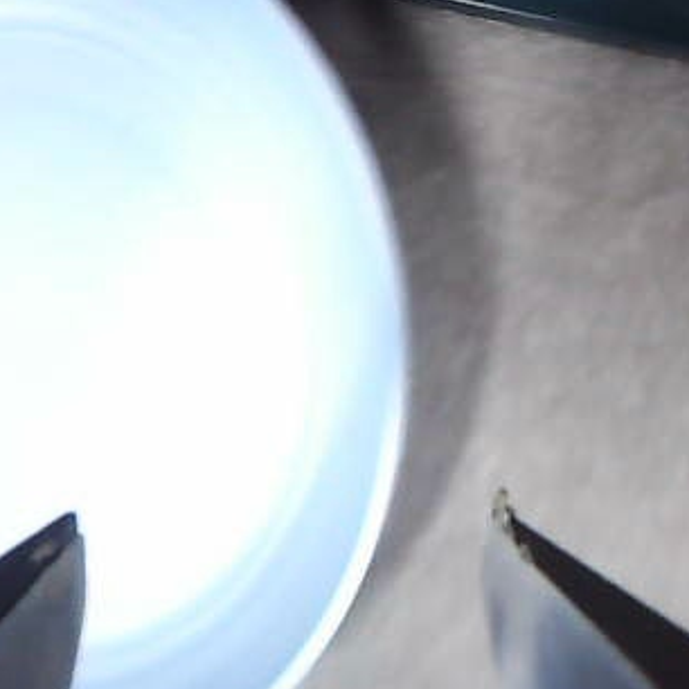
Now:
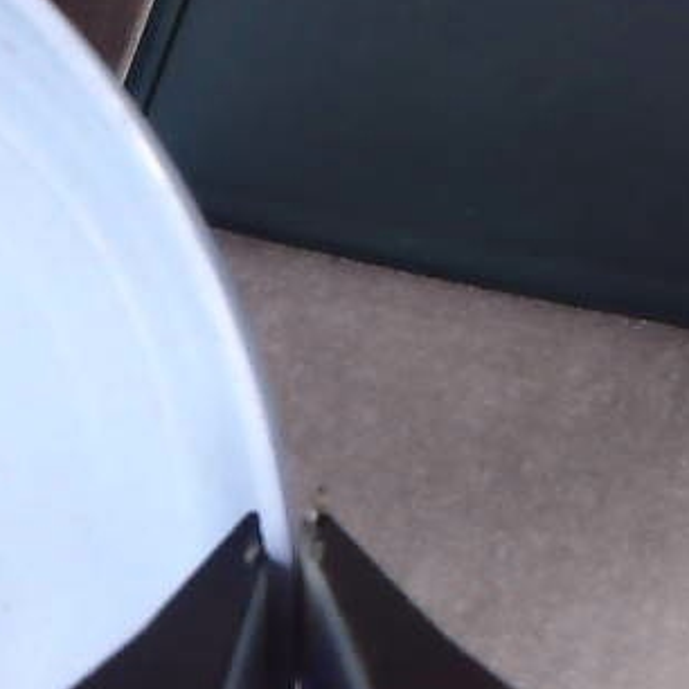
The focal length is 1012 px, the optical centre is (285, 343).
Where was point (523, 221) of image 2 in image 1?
out of view
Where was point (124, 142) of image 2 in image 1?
moved
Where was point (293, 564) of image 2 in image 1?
on the gripper
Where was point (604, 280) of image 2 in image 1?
out of view
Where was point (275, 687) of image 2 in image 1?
on the gripper
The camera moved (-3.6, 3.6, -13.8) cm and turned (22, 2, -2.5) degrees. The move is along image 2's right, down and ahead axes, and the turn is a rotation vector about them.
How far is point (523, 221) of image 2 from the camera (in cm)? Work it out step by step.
In image 1: out of view, so can't triangulate
Estimated depth ≈ 34.4 cm
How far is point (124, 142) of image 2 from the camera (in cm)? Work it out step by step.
In image 1: it moved, so can't triangulate
Estimated depth ≈ 12.5 cm
